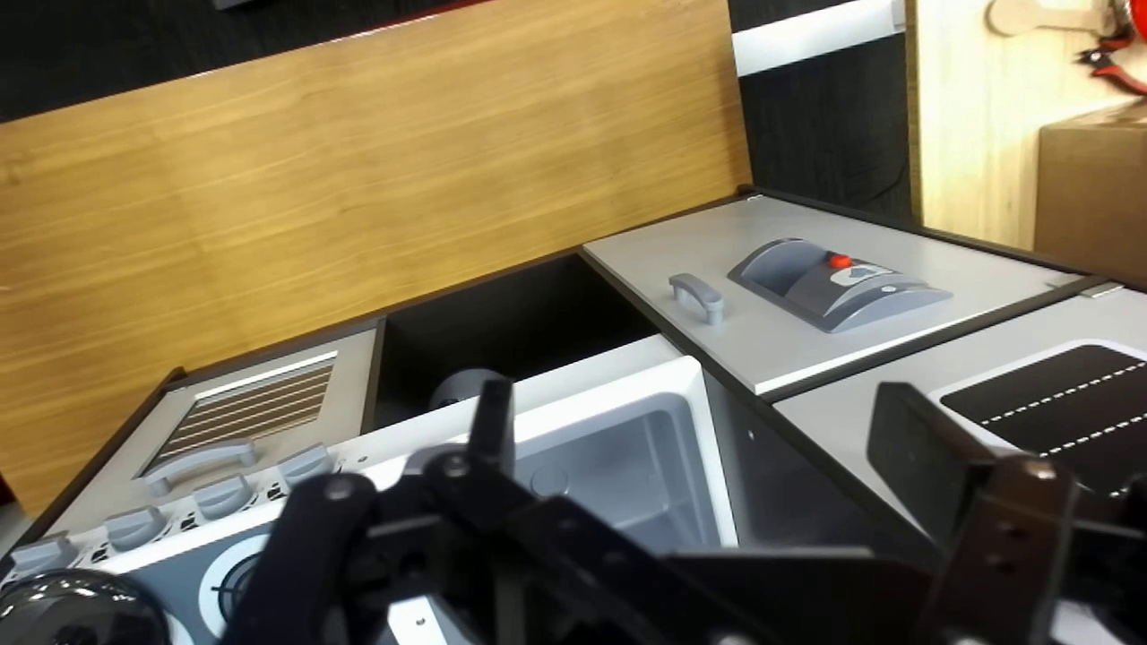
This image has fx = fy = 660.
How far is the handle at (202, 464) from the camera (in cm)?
56.7
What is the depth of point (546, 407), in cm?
52.8
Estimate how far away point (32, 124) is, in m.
0.842
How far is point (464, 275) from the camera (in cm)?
102.6
